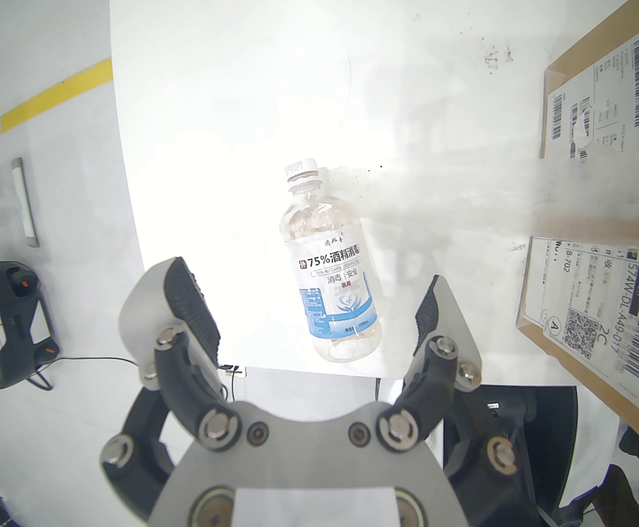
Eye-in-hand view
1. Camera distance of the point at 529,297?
209mm
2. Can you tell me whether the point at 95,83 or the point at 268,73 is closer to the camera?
the point at 268,73
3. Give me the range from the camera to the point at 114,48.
254mm
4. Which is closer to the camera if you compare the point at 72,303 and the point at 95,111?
the point at 95,111
